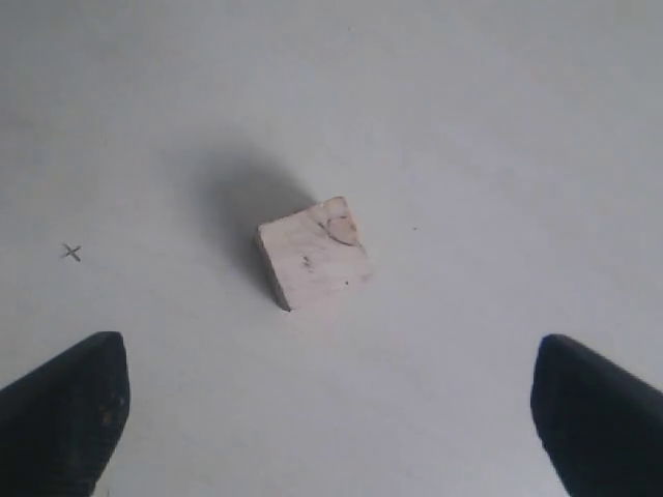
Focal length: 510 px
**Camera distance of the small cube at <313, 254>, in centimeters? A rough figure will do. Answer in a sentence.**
The z-distance from the camera to the small cube at <313, 254> is 21 centimeters.

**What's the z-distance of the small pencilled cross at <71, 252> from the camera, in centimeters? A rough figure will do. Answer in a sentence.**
From where the picture was taken, the small pencilled cross at <71, 252> is about 23 centimeters away.

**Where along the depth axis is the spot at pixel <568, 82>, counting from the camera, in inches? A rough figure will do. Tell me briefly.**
The spot at pixel <568, 82> sits 12 inches from the camera.

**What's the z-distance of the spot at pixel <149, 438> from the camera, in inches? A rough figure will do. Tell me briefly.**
The depth of the spot at pixel <149, 438> is 9 inches.

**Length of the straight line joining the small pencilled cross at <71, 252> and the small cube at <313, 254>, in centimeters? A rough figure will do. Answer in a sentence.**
Measured in 3D, the distance from the small pencilled cross at <71, 252> to the small cube at <313, 254> is 11 centimeters.

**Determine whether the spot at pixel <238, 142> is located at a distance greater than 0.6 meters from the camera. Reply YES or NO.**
NO

